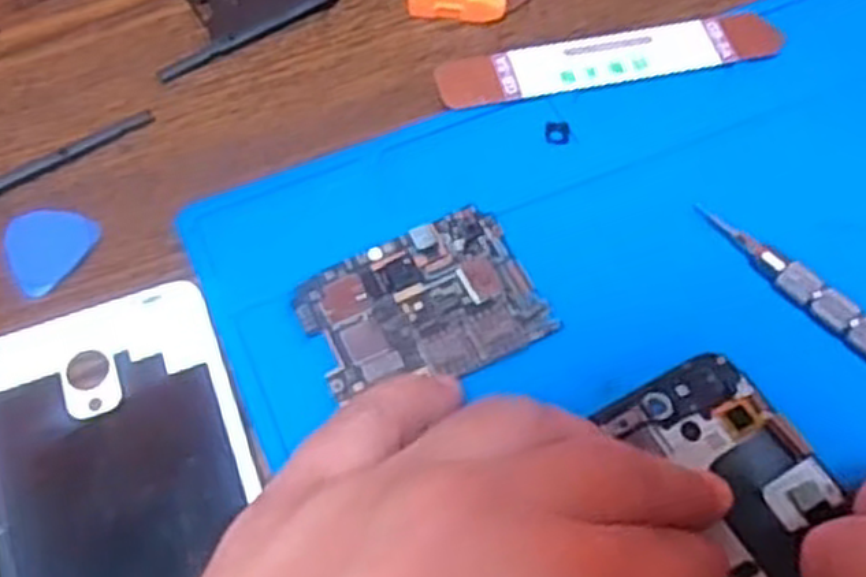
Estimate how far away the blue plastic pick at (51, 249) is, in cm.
31.6
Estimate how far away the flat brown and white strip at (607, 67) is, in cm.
33.9
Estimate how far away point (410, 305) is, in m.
0.29
